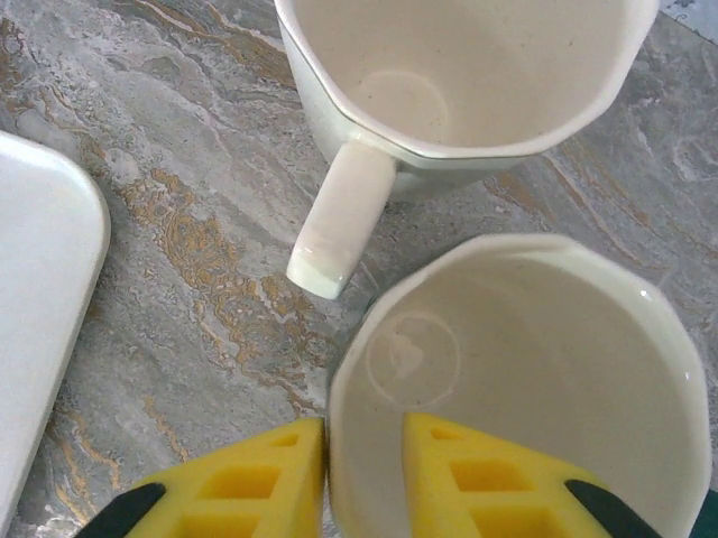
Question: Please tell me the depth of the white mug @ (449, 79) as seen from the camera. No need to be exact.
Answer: 8 inches

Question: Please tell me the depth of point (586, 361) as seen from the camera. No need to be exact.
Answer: 5 inches

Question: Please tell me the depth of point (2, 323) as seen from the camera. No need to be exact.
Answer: 7 inches

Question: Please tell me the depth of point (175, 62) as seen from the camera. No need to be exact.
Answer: 8 inches

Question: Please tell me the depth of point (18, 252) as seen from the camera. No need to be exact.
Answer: 7 inches

